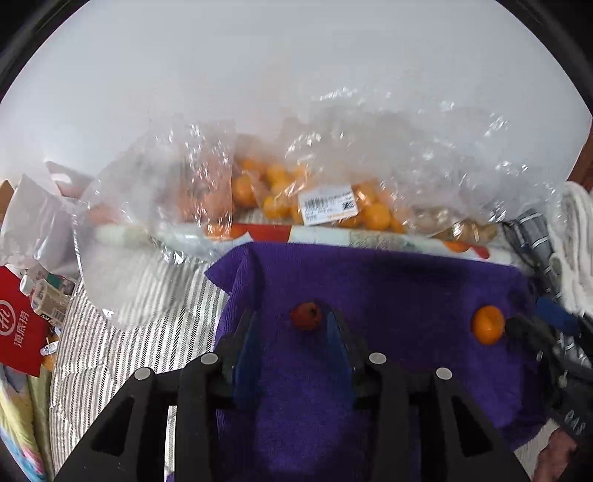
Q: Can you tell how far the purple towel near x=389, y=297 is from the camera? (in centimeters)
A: Maybe 19.5 cm.
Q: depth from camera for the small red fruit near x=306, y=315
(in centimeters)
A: The depth is 17.2 cm.
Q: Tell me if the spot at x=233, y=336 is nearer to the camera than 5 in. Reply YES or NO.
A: YES
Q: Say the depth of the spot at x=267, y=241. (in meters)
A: Its depth is about 0.192 m.
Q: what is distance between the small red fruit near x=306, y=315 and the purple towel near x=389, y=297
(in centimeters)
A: roughly 8.2 cm
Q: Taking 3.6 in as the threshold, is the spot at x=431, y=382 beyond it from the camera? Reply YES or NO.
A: NO
